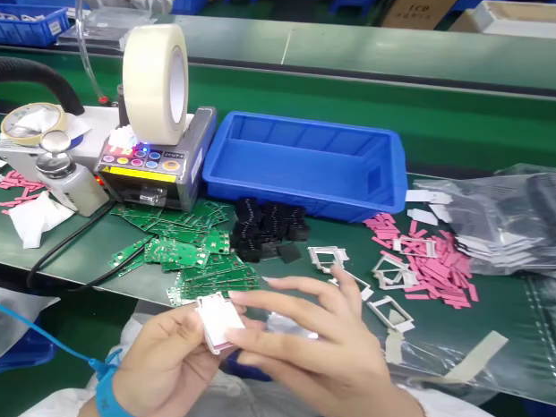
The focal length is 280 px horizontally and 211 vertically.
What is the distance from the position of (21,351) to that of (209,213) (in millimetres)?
890

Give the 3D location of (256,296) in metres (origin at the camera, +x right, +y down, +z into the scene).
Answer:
(-0.014, 0.080, 0.201)

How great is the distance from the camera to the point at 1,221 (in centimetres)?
30.5

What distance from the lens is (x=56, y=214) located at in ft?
1.058

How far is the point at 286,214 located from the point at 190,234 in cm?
13.4

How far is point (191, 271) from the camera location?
0.337 metres

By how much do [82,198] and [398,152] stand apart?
0.434 meters

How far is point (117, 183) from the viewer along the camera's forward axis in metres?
0.293

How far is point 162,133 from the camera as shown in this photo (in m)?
0.231

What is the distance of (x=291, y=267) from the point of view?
0.390 m

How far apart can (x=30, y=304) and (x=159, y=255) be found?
19.77 inches

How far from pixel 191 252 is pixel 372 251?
9.61 inches

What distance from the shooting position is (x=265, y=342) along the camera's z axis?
17.9 cm

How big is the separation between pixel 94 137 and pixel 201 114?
150 millimetres

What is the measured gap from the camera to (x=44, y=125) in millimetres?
278

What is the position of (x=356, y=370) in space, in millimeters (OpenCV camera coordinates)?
(39, 116, 178)

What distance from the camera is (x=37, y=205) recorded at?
319 mm

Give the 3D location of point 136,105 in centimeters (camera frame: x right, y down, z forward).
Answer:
(-10.8, -11.2, 20.1)
